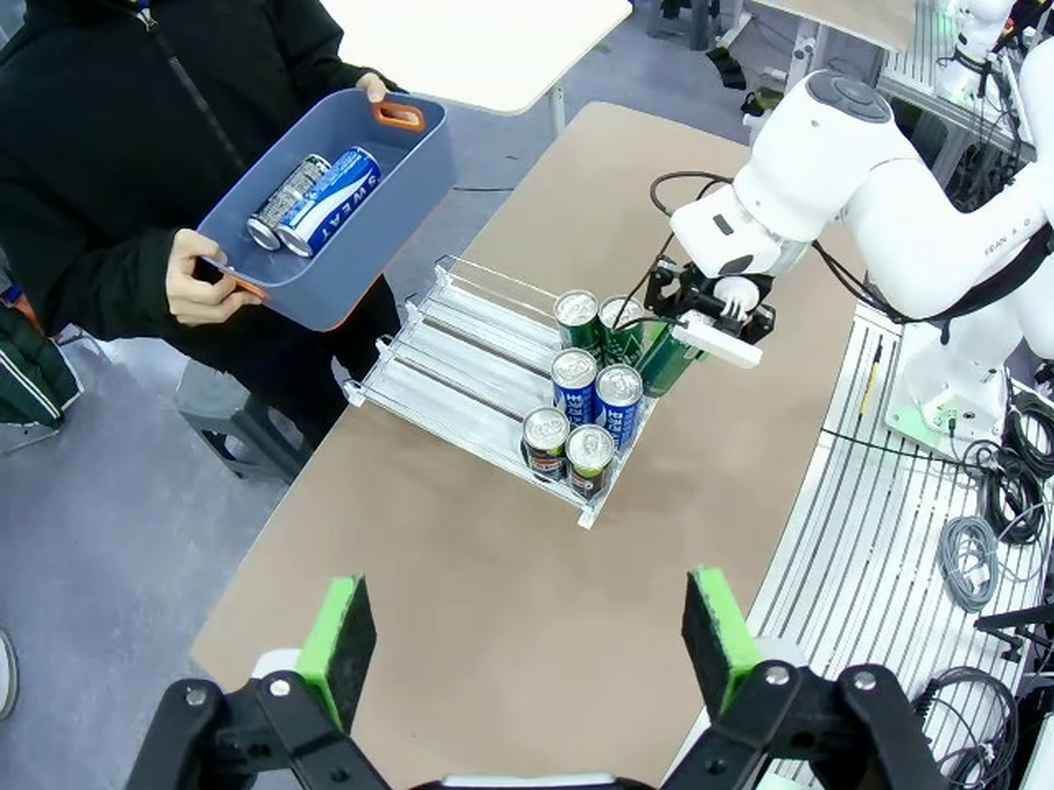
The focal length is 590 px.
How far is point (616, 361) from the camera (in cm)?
71.6
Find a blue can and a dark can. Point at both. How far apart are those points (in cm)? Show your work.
Blue can: at (331, 201), depth ≈ 60.2 cm
Dark can: at (547, 428), depth ≈ 63.7 cm
Difference in the image plane ≈ 34.4 cm
Depth difference = 63.7 − 60.2 = 3.5 cm
Total distance = √(difference in the image plane² + depth difference²) = √(34.4² + 3.5²) = 34.6 cm
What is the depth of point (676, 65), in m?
2.581
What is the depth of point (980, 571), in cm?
72.3
